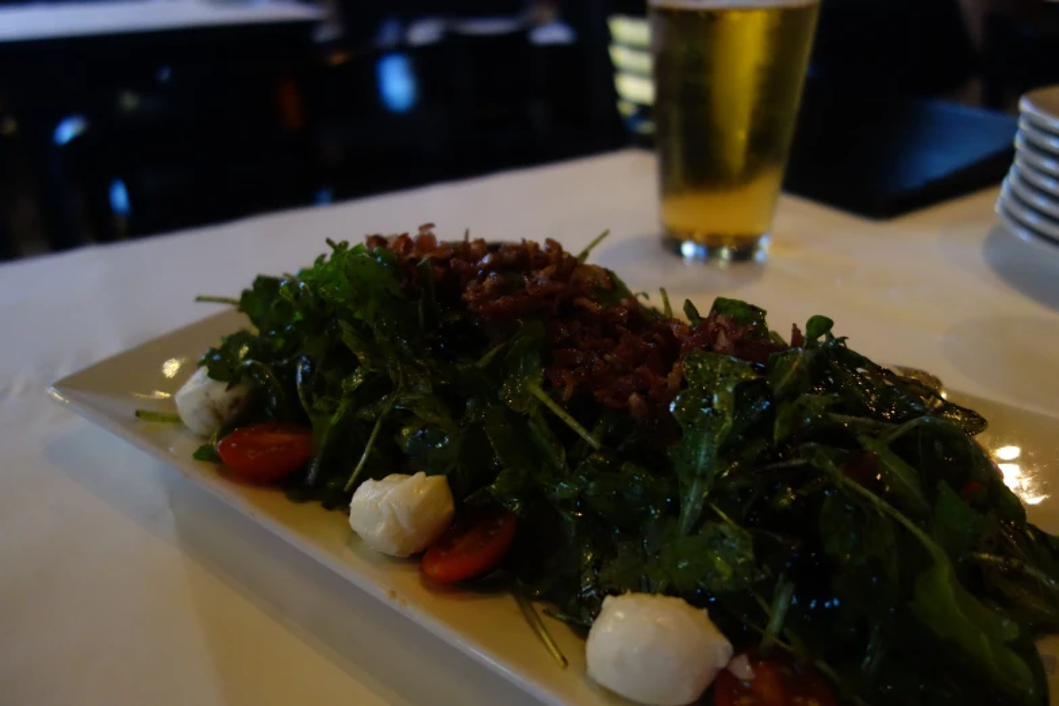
Question: depth of the white mozzarella ball seen at <655, 649>
Answer: approximately 23.3 centimeters

Question: Is the separation between the halved cherry tomato seen at <265, 451> and the camera under 60 centimeters? Return a boolean.
Answer: true

Question: Camera-to-spot at pixel <936, 451> range?
Answer: approximately 26.3 centimeters

Question: Depth reading at the arugula leaf seen at <952, 606>?
Answer: approximately 22.9 centimeters

Question: From the camera, how far is the dark green leaf seen at <703, 425>?
Answer: approximately 26.2 centimeters

